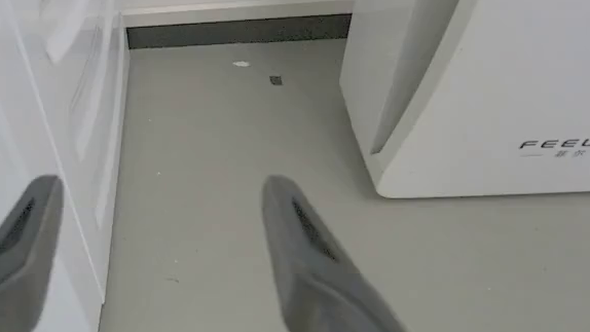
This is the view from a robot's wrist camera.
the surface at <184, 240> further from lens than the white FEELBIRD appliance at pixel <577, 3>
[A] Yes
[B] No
A

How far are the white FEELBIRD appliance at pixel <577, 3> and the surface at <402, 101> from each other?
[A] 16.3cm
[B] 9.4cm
A

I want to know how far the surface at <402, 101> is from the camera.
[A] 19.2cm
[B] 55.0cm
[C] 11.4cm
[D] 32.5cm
B

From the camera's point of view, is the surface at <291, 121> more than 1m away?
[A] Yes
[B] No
B

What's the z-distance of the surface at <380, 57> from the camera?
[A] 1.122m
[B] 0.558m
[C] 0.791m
B

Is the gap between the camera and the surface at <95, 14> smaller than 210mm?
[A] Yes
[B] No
B

